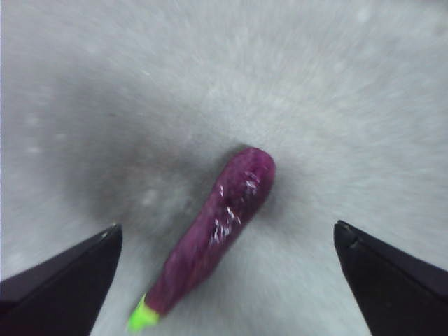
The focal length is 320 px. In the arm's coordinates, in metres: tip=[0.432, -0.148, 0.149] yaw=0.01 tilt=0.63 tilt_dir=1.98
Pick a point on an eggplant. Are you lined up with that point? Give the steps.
Eggplant: at (220, 227)
Where the gripper would land if lowered vertically: (276, 235)
Offset right in the picture ≈ -0.037 m
Offset up in the picture ≈ 0.006 m
Picture right, in the arm's axes = (cos(yaw), sin(yaw)) = (cos(0.01), sin(0.01)) = (1.000, 0.010)
Picture up, in the arm's axes = (-sin(yaw), cos(yaw)) = (-0.010, 1.000)
Move = offset right · picture right + offset up · picture up = -0.037 · (1.000, 0.010) + 0.006 · (-0.010, 1.000) = (-0.037, 0.006) m
Target = tip + move = (0.432, -0.148) + (-0.037, 0.006) = (0.395, -0.142) m
Distance to move = √((-0.037)² + 0.006²) = 0.037 m
Lined up (within 0.02 m)? 0.037 ≥ 0.02, so no
